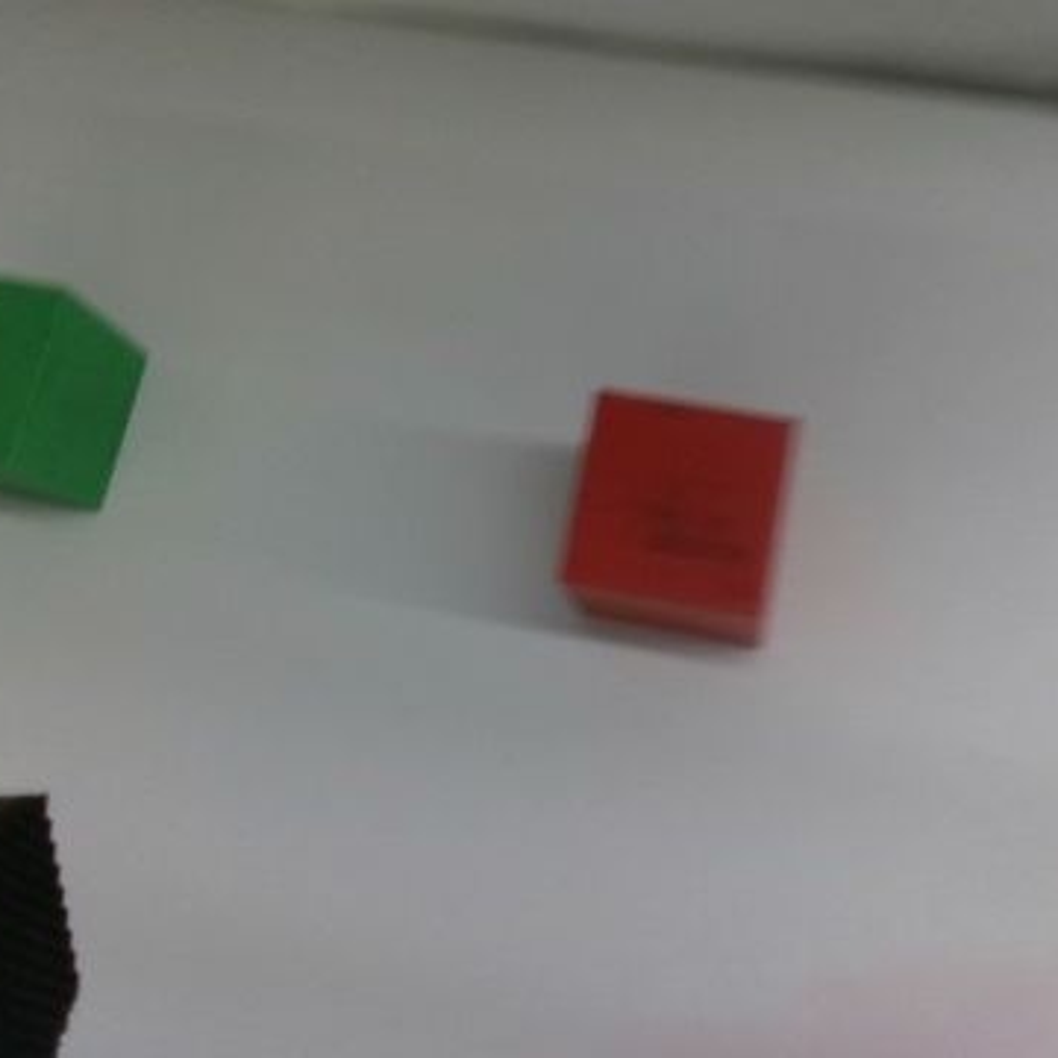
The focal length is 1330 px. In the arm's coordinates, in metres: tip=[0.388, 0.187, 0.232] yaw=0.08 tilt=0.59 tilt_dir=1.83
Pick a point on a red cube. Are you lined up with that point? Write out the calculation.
Red cube: at (677, 515)
Where the gripper would land: (706, 852)
Gap right in the image ≈ -0.005 m
Gap up in the image ≈ 0.079 m
Image right, in the arm's axes = (cos(yaw), sin(yaw)) = (cos(0.08), sin(0.08)) = (0.997, 0.080)
Image up, in the arm's axes = (-sin(yaw), cos(yaw)) = (-0.080, 0.997)
Move = gap right × image right + gap up × image up = -0.005 × (0.997, 0.080) + 0.079 × (-0.080, 0.997) = (-0.011, 0.078) m
New position = tip + move = (0.388, 0.187) + (-0.011, 0.078) = (0.377, 0.265) m
Length of the move = √((-0.011)² + 0.078²) = 0.079 m
Lined up (within 0.02 m)? 0.079 ≥ 0.02, so no
